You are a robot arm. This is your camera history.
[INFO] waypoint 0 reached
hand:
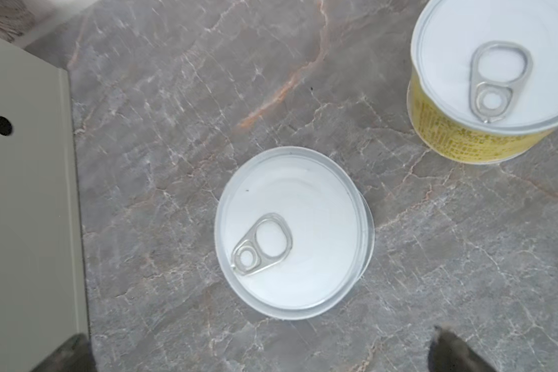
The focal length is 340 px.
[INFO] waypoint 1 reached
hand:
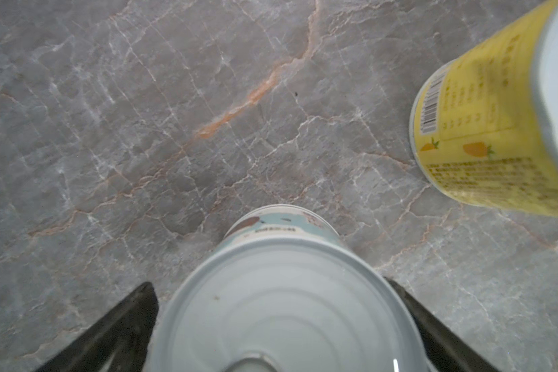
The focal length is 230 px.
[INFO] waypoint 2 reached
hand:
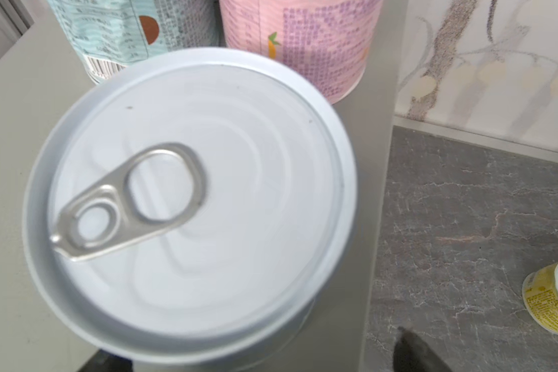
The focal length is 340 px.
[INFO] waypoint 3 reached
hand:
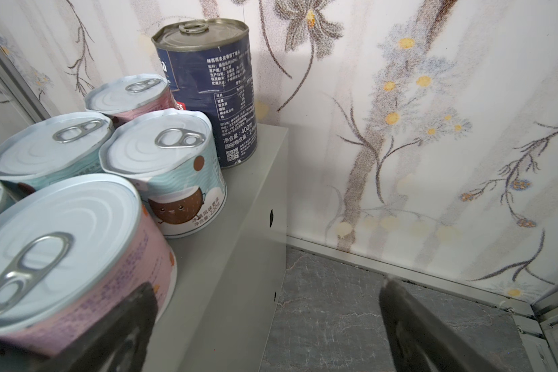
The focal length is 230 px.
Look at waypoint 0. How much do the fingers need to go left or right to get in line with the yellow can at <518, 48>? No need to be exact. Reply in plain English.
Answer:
110 mm to the right.
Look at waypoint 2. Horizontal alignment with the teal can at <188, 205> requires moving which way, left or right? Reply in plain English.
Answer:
left
